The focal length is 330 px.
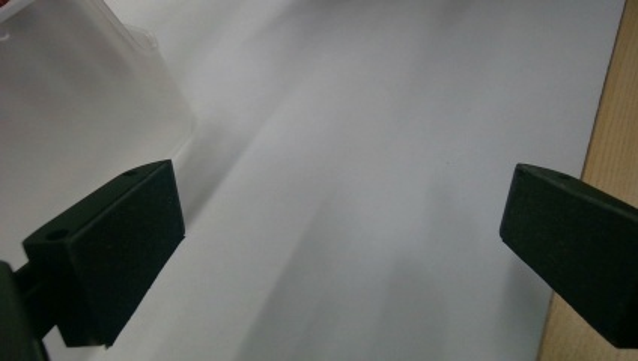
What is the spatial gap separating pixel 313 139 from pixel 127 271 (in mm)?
116

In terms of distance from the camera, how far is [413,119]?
0.164m

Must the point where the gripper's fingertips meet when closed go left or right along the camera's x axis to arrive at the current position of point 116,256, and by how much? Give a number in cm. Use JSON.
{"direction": "left", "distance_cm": 4.6}

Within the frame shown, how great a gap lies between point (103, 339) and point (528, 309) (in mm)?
125

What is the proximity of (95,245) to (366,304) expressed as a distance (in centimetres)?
9.3

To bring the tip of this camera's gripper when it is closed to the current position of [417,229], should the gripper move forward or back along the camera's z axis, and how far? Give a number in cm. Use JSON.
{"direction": "forward", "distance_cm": 2.7}

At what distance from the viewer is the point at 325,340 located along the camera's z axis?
0.393 ft

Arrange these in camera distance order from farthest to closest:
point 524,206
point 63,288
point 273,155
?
point 273,155 → point 524,206 → point 63,288

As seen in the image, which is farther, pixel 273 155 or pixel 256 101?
pixel 256 101

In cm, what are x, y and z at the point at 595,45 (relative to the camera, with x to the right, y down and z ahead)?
(14.1, -6.9, 16.6)

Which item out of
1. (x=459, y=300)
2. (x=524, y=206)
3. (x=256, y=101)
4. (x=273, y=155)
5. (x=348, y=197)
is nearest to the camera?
(x=524, y=206)

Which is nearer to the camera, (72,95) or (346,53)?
(72,95)

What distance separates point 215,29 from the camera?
242 mm

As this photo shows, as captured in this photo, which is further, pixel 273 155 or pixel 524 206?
pixel 273 155

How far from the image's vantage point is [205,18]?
0.252 meters

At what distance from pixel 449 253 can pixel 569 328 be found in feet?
0.141

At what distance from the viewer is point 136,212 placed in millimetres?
73

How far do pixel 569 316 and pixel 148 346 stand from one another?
0.157 meters

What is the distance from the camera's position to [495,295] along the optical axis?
0.116m

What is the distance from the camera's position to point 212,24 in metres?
0.246

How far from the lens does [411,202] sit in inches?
5.57

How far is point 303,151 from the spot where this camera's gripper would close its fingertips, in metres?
0.062

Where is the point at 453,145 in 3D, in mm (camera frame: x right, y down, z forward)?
(63, -17, 152)

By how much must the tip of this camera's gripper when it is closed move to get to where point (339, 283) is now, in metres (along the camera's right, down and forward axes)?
(0.003, 0.045, 0.022)

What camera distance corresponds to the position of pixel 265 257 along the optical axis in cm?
14.1

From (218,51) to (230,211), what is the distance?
12.8 cm

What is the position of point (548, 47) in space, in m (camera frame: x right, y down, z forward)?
(0.121, -0.071, 0.171)
